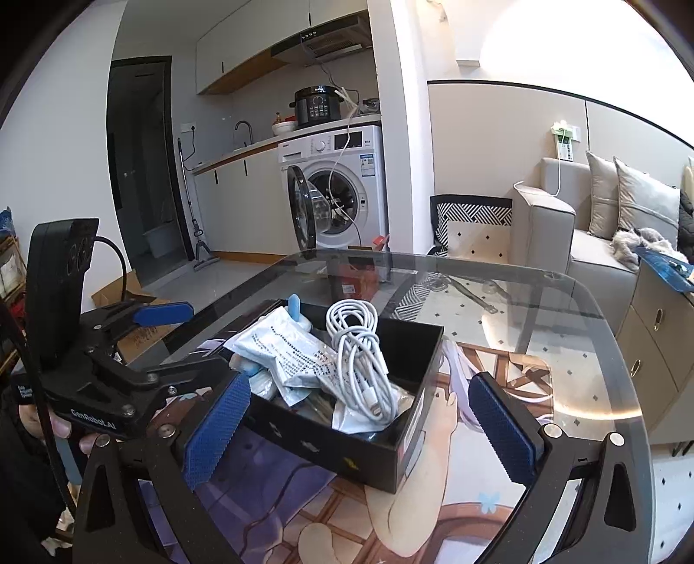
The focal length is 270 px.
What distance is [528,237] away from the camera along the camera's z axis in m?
0.812

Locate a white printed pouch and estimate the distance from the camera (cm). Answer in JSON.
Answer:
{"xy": [282, 342], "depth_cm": 22.3}

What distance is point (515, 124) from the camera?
1.119 meters

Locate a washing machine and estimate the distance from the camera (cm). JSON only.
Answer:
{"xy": [342, 186], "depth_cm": 125.6}

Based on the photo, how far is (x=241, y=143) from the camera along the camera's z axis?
80.12 inches

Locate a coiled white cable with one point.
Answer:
[359, 352]

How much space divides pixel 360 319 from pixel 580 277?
981 millimetres

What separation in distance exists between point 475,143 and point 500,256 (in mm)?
750

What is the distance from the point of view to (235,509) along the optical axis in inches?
5.64

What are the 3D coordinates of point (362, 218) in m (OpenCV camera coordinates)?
(0.015, -0.416, 1.297)

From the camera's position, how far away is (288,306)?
264 mm

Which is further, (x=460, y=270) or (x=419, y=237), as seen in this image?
(x=419, y=237)

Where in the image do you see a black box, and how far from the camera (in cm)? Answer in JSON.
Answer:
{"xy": [416, 369], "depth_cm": 23.6}

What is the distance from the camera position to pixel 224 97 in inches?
70.57

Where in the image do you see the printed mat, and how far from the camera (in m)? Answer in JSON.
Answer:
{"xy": [269, 498], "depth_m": 0.155}

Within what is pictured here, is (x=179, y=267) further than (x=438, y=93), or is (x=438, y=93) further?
(x=179, y=267)

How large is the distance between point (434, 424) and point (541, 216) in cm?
87.1

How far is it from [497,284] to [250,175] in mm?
1731

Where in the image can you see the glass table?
[541, 303]

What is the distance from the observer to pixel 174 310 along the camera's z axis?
19.9 centimetres

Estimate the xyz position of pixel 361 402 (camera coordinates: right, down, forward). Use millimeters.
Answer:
(1, 63, 156)

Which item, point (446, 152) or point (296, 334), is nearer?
point (296, 334)

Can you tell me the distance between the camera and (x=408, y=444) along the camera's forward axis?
15.3 cm
